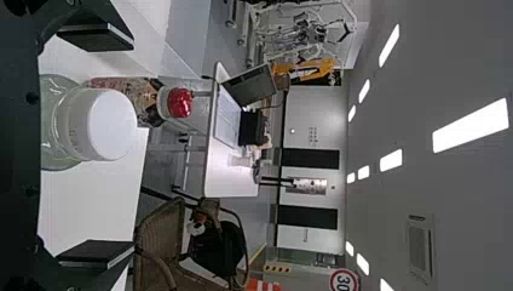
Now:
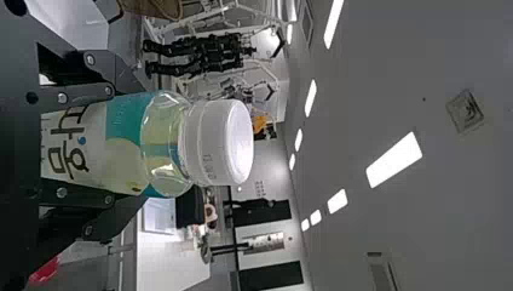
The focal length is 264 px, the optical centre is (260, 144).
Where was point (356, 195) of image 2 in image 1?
[413, 158]
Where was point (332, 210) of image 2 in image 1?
[383, 168]
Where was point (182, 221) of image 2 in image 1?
[243, 139]
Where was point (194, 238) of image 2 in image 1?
[250, 157]
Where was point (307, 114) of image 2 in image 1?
[381, 64]
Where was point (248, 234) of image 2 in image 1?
[293, 175]
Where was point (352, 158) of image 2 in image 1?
[421, 118]
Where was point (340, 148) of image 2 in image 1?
[409, 106]
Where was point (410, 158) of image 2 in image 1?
[492, 127]
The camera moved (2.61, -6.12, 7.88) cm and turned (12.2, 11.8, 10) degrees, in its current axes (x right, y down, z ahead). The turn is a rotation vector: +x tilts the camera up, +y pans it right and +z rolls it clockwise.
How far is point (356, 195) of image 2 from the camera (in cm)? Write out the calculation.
In image 1: (413, 158)
Lens distortion: small
Without the rotation = (413, 158) rotated by (-12.2, -11.8, -10) degrees = (355, 191)
Parallax in y = 191 - 195 = -4 px, too small to triangulate
Estimated depth ≈ 402.6 cm
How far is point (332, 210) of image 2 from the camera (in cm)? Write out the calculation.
In image 1: (383, 168)
Lens distortion: small
Without the rotation = (383, 168) rotated by (-12.2, -11.8, -10) degrees = (332, 206)
Parallax in y = 206 - 210 = -4 px, too small to triangulate
Estimated depth ≈ 515.6 cm
